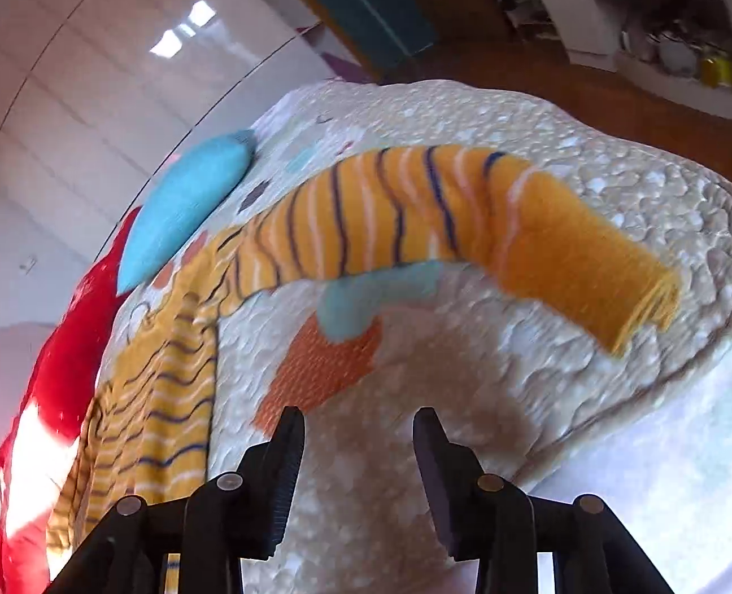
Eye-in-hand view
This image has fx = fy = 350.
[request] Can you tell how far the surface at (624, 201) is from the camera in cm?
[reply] 12 cm
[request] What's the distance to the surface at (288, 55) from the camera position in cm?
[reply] 168 cm
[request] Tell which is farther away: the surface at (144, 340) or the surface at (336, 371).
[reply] the surface at (144, 340)
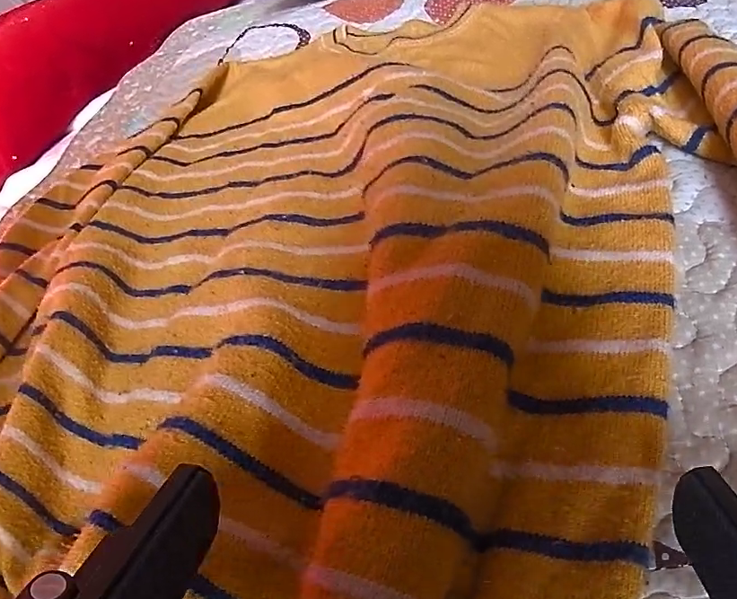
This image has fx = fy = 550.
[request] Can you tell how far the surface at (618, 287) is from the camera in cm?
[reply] 16 cm
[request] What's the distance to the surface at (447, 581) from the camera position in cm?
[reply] 10 cm
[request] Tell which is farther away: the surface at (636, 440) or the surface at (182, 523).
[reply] the surface at (636, 440)
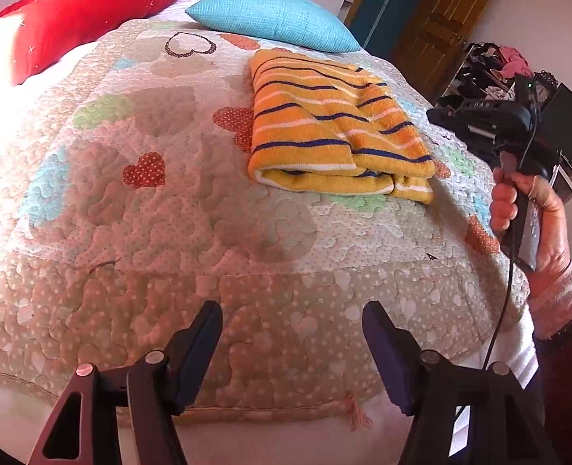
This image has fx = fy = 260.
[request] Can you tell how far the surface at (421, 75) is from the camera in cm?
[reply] 212 cm
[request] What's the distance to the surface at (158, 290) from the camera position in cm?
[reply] 14 cm
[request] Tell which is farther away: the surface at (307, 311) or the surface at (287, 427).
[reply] the surface at (307, 311)
